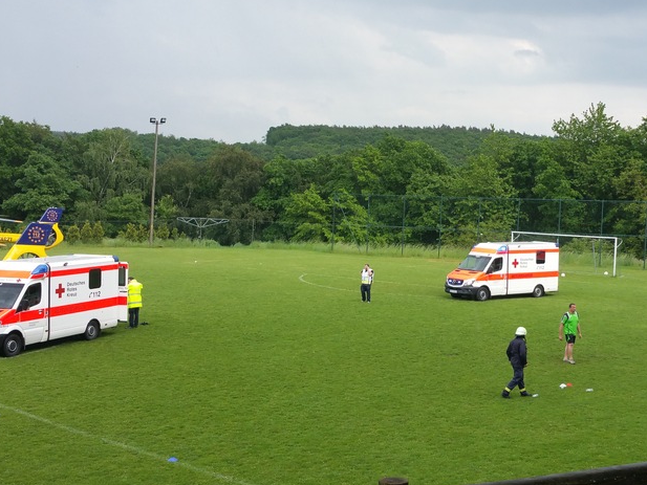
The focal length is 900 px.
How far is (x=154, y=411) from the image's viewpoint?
1755 cm

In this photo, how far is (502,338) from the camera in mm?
26235

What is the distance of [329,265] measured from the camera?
54489mm

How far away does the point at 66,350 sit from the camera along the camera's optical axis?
2458 centimetres

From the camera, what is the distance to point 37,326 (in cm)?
2432

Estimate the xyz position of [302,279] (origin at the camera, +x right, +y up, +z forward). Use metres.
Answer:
(-1.01, -1.82, 44.96)

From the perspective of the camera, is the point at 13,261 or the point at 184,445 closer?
the point at 184,445

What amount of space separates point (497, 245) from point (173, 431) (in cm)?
2310

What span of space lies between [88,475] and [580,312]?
905 inches

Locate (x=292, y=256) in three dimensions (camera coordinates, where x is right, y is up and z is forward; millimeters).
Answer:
(-2167, -956, 63922)

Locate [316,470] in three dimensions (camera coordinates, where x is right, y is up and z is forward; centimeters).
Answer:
(-10, -339, 1349)

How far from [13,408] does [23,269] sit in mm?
6841

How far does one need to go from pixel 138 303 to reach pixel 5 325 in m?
5.50

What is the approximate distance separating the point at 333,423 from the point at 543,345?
10.8 metres

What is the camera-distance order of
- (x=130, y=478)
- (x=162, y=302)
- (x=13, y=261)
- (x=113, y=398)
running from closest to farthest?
(x=130, y=478)
(x=113, y=398)
(x=13, y=261)
(x=162, y=302)

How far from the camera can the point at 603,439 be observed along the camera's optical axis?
1495 cm

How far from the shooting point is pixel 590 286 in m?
43.7

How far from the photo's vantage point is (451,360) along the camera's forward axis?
74.3ft

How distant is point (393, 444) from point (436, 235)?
5474cm

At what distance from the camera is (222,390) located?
19341 millimetres

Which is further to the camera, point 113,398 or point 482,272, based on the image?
point 482,272

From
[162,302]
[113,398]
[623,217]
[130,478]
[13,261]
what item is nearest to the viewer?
[130,478]

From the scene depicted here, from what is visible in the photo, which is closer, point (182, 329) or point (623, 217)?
point (182, 329)
